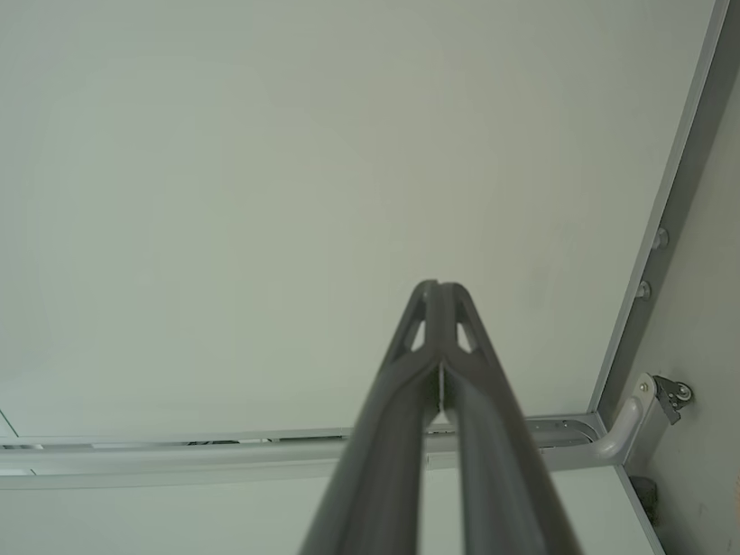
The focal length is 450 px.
From the camera's viewpoint, the closer of pixel (617, 311) and pixel (735, 71) is pixel (735, 71).
Seen from the camera, pixel (266, 109) lies at a depth of 58.3 centimeters.
Looking through the camera, pixel (436, 474) is about 79.1 centimeters away.
The estimated depth of pixel (696, 44) from the camera is 50.7 centimeters.
Along the camera's viewing axis, pixel (389, 197) is 64.7 centimeters out.
A string stretched from pixel (735, 71) to pixel (389, 197) would measure 52.8 centimeters.
The distance of pixel (436, 474) from pixel (696, 44) is about 77.8 centimeters.
